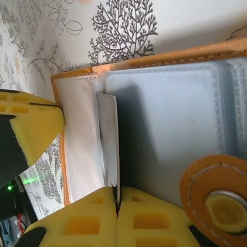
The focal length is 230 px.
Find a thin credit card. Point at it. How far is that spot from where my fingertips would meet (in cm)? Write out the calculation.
Where the fingertips would meet: at (117, 199), depth ≈ 9.3 cm
Thin credit card: at (110, 140), depth ≈ 9.6 cm
Ahead = object depth − fingertip depth = 9.6 − 9.3 = 0.3 cm
Right of the fingertips ≈ -0.3 cm
Down from the fingertips ≈ -2.3 cm
Straight-line distance = √(ahead² + right² + down²) = √(0.3² + (-0.3)² + (-2.3)²) = 2.3 cm
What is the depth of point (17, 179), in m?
0.385
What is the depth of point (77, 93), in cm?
14.0
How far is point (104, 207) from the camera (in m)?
0.073
